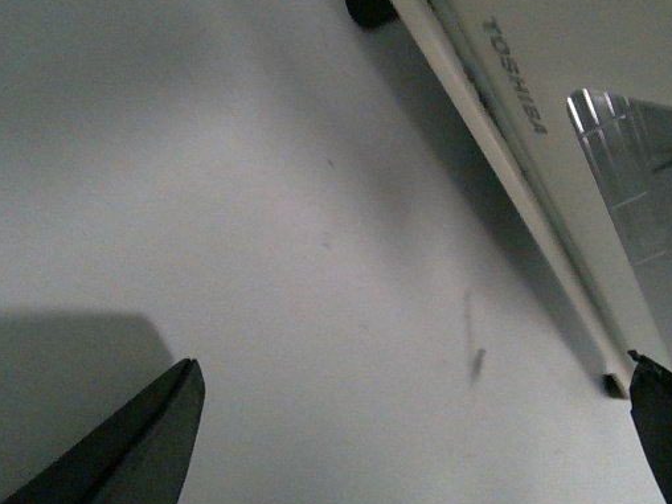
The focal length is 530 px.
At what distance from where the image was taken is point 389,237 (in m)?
0.166

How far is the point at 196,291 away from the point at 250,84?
2.05 inches

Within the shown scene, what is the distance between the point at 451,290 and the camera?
0.194 meters

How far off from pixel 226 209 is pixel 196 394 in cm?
4.2

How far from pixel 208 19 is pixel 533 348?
8.00 inches

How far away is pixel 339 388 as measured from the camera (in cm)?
14.0

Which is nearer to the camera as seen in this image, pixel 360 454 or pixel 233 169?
pixel 233 169

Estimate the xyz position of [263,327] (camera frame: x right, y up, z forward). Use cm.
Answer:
(-1.6, -1.7, 12.2)

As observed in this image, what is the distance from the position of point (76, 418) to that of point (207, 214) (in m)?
0.046

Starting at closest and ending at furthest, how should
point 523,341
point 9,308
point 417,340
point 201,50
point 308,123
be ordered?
point 9,308 < point 201,50 < point 308,123 < point 417,340 < point 523,341

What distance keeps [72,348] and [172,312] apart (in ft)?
0.063

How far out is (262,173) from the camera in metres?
0.127

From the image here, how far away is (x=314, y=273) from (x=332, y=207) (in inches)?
0.80

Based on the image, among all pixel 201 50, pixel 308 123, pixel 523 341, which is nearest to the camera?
pixel 201 50

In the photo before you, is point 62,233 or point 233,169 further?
point 233,169

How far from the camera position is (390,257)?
165mm

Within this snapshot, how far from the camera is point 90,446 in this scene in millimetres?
75

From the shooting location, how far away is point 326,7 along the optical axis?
0.155m

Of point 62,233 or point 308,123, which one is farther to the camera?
point 308,123

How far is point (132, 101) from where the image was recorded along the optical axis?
10.4 centimetres

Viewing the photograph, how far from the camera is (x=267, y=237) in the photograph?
12.6 centimetres

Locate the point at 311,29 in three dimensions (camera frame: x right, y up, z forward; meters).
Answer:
(-0.007, 0.063, 0.149)

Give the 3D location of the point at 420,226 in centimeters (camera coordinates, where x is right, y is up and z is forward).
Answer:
(2.9, 0.9, 18.1)
